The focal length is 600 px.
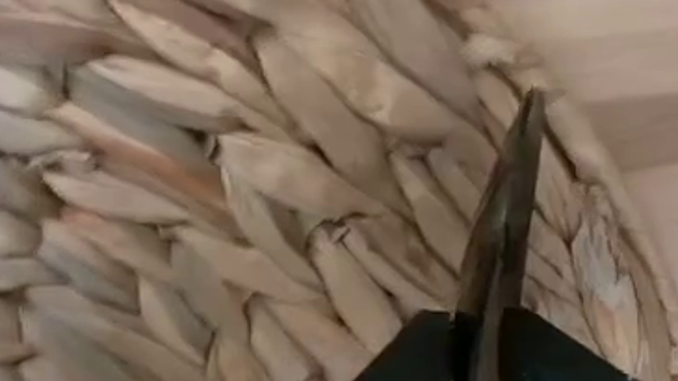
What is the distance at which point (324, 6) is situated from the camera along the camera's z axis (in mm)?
120

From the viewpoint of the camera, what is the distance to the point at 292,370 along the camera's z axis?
0.14 metres

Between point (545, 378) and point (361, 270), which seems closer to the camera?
point (545, 378)

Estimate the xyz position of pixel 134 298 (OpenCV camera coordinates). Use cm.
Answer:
(-4.5, 2.4, 14.2)

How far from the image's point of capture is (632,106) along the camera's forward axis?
4.71 inches

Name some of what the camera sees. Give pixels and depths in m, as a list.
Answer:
- metal spoon [498,236]: 0.106 m

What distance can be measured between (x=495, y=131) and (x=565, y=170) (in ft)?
0.06

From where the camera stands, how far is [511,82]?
0.12 metres

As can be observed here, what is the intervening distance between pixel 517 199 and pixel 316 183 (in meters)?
0.04

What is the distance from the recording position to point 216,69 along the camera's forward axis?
4.95 inches

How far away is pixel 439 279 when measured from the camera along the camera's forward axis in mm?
129

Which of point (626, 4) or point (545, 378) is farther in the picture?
point (626, 4)

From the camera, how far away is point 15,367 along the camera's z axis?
0.15 m

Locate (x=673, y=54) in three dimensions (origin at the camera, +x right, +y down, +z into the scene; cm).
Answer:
(6.8, -2.8, 11.7)

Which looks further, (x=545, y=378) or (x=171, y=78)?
(x=171, y=78)

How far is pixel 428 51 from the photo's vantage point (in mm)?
118

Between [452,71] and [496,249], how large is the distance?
0.121ft

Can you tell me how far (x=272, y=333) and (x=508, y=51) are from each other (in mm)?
79
